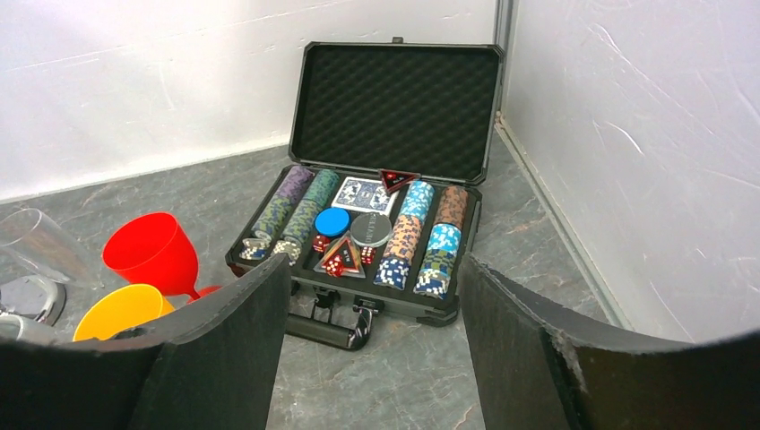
Please estimate the fingertips' distance from the orange cup. Reply in plain English.
Answer: Straight-line range from the fingertips to the orange cup: 14.6 in.
